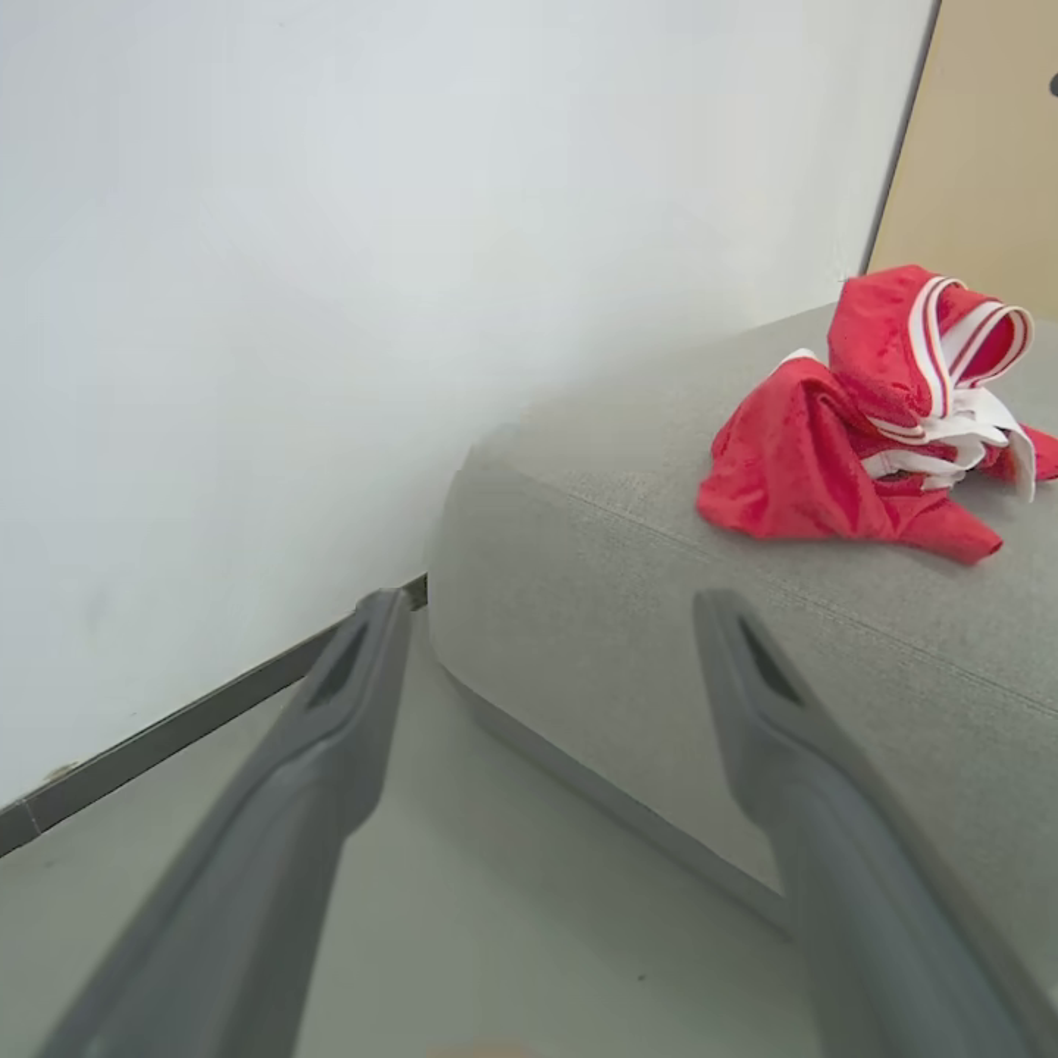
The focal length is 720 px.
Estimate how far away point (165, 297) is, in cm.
52.6
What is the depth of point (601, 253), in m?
0.925
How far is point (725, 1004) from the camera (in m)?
0.509
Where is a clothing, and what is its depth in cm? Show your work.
Pixel: (832, 456)
Edge pixels: (875, 541), (908, 266)
Size in pixels = √((908 − 875)² + (541 − 266)²) = 277 px
True size ≈ 16.5 cm
Distance from the camera = focal length × true size / size in pixels = 720 × 16.5 / 277 = 42.9 cm
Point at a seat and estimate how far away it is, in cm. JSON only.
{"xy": [949, 663], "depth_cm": 38.7}
